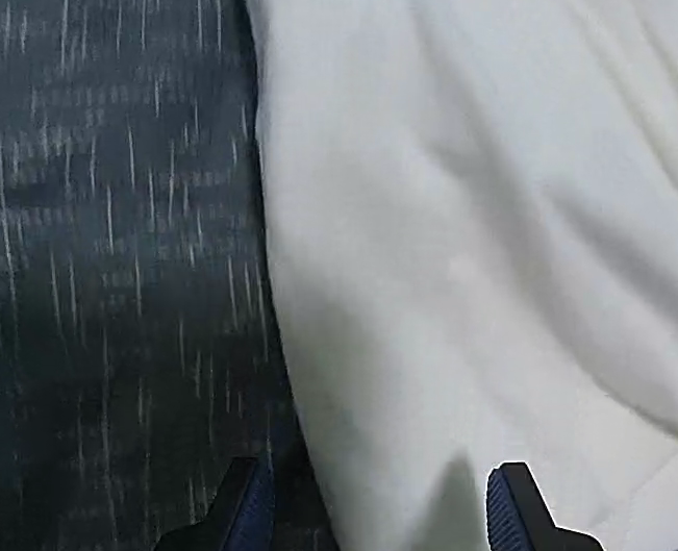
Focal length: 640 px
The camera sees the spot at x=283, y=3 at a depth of 13.7 centimetres.
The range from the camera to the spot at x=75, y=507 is 11.1 centimetres.
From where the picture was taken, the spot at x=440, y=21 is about 14.7 centimetres away.
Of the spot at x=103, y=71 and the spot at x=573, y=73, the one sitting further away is the spot at x=573, y=73.
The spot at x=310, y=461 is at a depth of 13.2 centimetres.
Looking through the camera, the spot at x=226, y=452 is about 12.5 centimetres away.
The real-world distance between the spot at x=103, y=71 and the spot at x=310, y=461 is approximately 9.5 centimetres.
